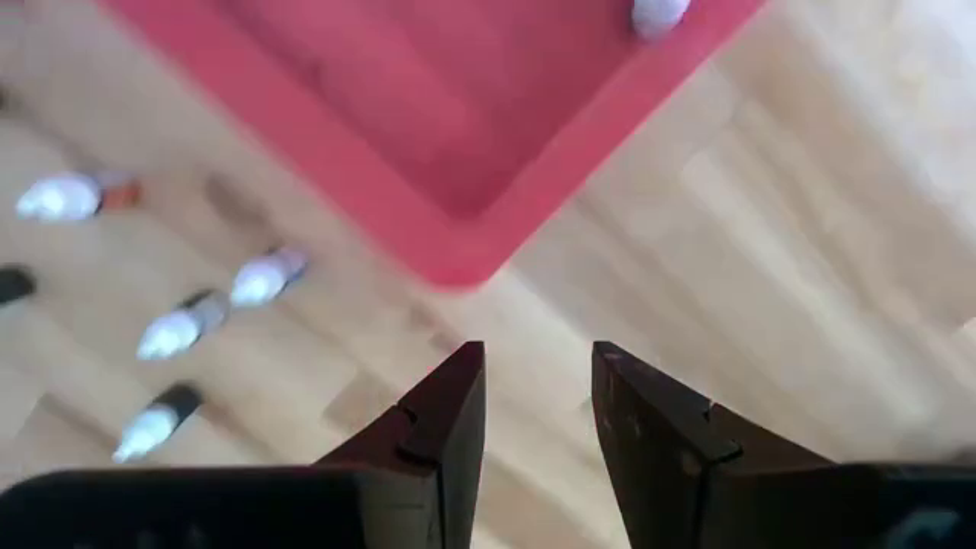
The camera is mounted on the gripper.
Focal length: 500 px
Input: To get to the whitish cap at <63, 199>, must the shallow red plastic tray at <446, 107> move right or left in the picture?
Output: left
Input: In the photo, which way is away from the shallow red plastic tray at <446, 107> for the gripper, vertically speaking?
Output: down
